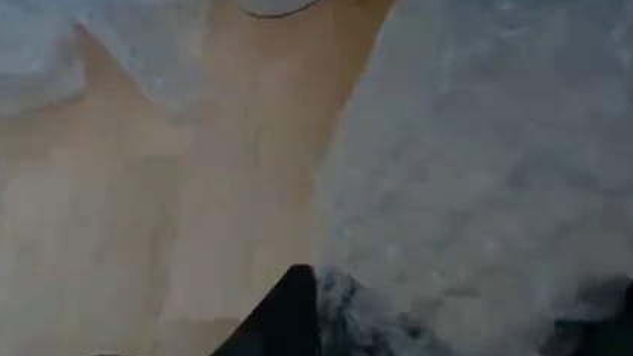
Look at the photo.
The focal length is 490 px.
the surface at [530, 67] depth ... 258 millimeters
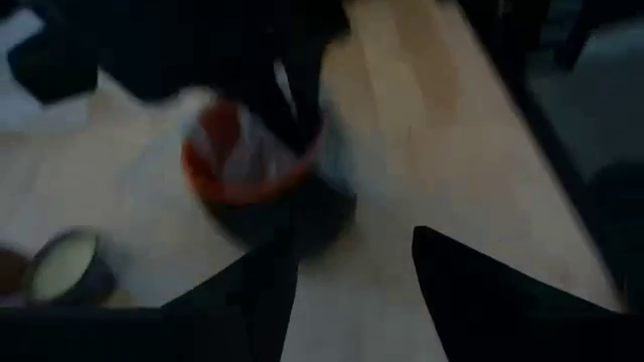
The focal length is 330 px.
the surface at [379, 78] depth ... 327 millimeters
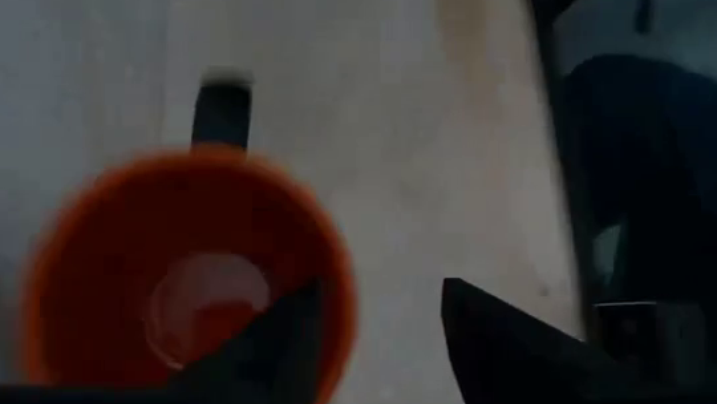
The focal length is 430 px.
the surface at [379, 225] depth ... 253 millimeters
